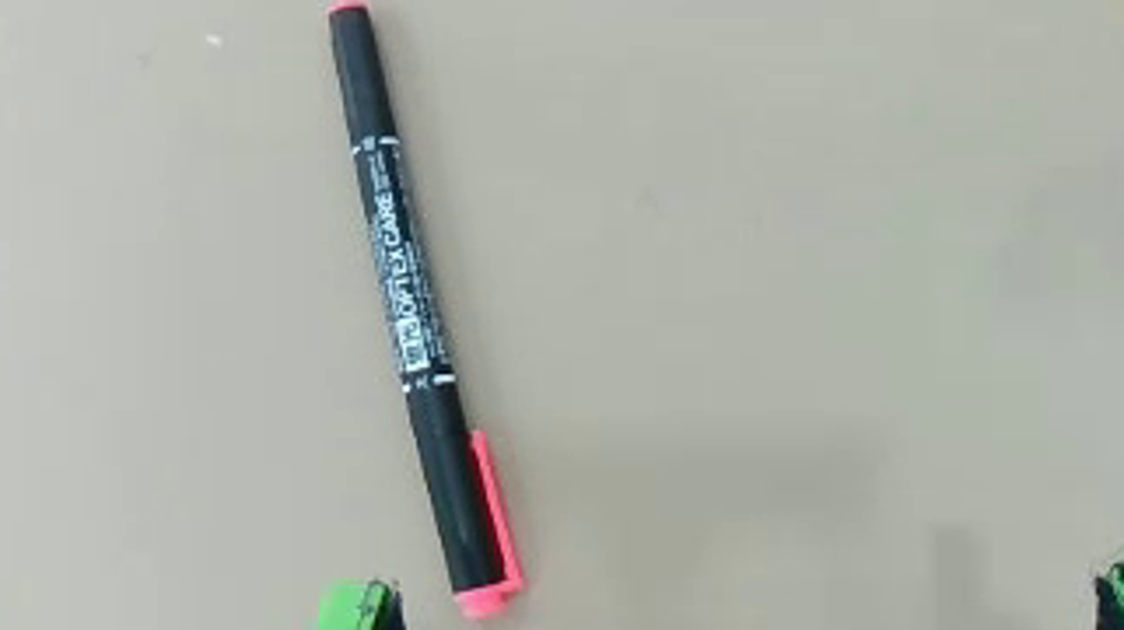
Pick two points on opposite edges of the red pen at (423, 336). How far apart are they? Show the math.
True size ≈ 13.2 cm
Edges: (339, 4), (494, 610)
Size in pixels = sqrt((494 - 339)^2 + (610 - 4)^2) = 626 px
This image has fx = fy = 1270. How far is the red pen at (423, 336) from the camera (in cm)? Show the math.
Distance from the camera = focal length * true size / size in pixels = 1270 * 13.2 / 626 = 26.8 cm
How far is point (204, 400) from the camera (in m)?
0.268
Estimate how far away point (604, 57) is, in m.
0.263
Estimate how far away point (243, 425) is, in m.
0.266
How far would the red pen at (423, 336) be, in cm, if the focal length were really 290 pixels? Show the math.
Distance from the camera = focal length * true size / size in pixels = 290 * 13.2 / 626 = 6.1 cm
